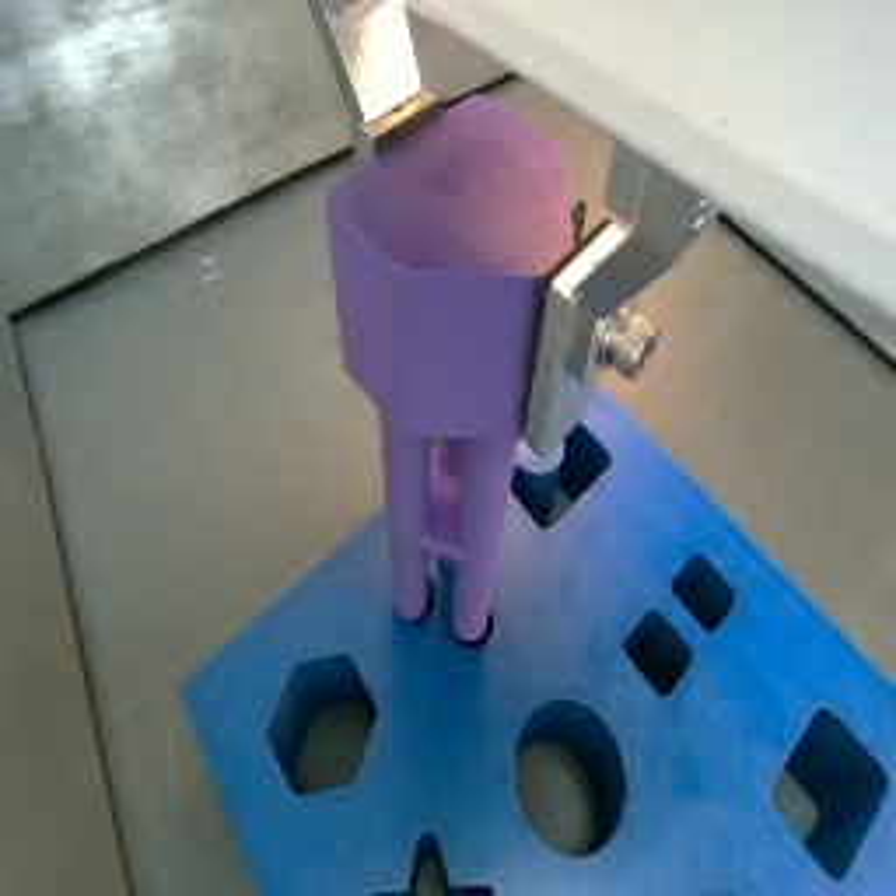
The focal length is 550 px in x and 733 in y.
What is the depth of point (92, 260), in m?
0.401
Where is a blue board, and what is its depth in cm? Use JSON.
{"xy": [642, 631], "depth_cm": 24.6}
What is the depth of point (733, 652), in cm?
22.9
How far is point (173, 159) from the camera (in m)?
0.418
